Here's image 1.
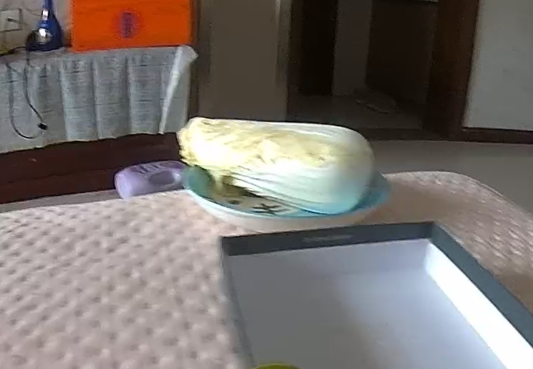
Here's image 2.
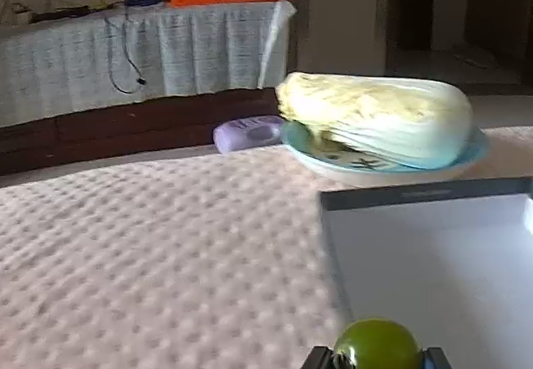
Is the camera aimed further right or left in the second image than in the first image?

left

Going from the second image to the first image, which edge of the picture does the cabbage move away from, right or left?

right

